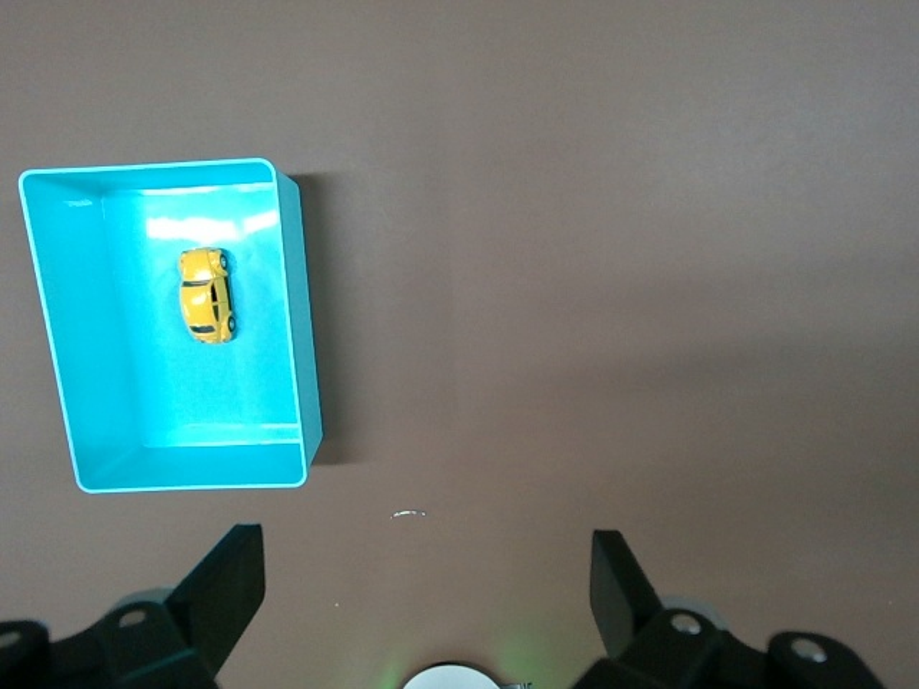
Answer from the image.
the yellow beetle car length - 10.3cm.
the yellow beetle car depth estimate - 59.3cm.
